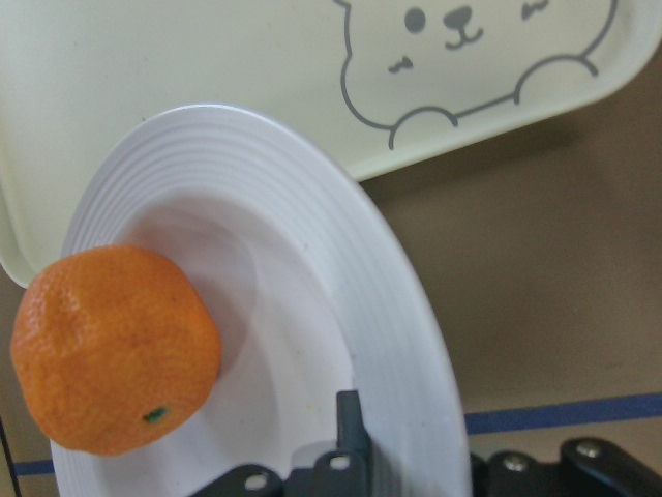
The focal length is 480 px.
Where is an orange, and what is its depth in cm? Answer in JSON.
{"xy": [116, 339], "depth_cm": 15.3}
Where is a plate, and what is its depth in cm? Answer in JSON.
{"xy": [253, 232], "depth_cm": 15.1}
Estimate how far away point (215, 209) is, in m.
0.16
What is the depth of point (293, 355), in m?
0.16
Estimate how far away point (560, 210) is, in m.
0.20
